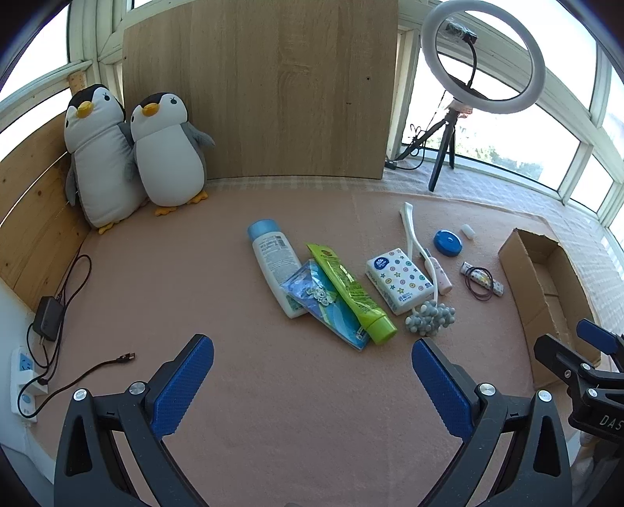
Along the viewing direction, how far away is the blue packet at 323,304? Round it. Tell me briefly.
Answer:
It's 26 cm away.
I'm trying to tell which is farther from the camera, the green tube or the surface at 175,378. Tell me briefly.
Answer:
I'd go with the green tube.
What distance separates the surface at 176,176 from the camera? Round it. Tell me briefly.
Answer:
Roughly 34 cm.
